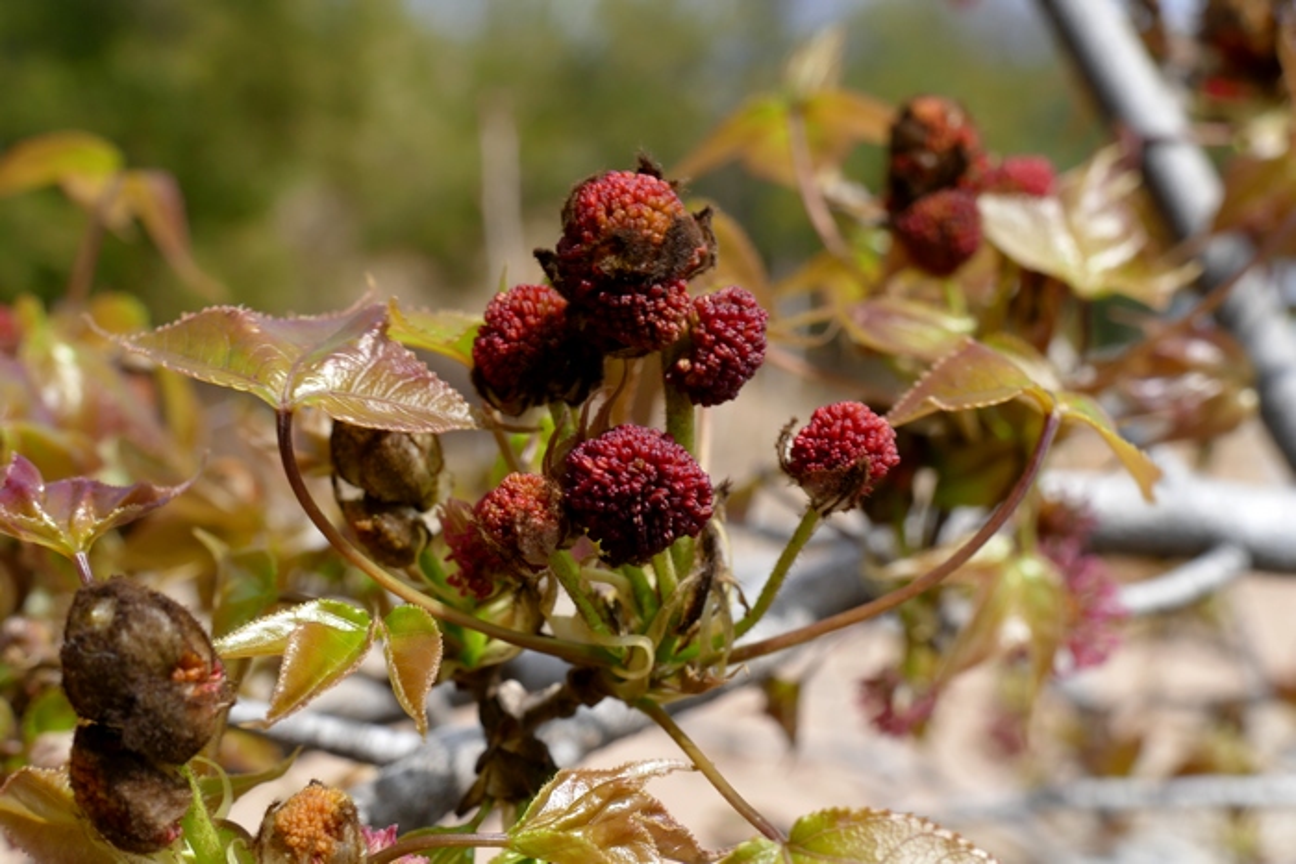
> How far back from the lens is the green leaf seen at column 310, row 367 (m)? Number only.
0.103
> what is distance of the spot at pixel column 406, row 457 to the camera
In m, please. Number only.
0.109
> Camera-to-spot at pixel column 565, row 624 range (m)? Number only.
0.106
> Is the gap between the camera and the spot at pixel column 597, row 226 smaller than 0.07 m? Return a boolean.
False
> What distance is the spot at pixel column 234, row 583 from the camera at (m)? Number only.
0.123
> Estimate, in the real 3D scene, the distance from the green leaf seen at column 310, row 367 to the spot at pixel column 406, row 457. In m, please. Number only.
0.010
